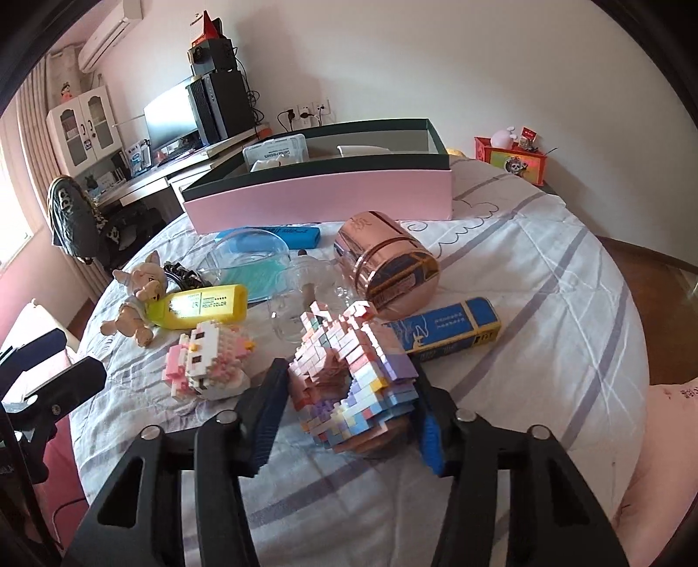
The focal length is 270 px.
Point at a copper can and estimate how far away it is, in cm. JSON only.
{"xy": [388, 268], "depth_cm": 12.6}
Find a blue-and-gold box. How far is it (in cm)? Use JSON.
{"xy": [461, 326], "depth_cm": 11.8}
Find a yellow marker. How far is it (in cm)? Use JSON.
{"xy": [224, 304], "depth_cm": 14.1}
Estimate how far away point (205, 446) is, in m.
0.060
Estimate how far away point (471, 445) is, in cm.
6.2
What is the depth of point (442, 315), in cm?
12.4
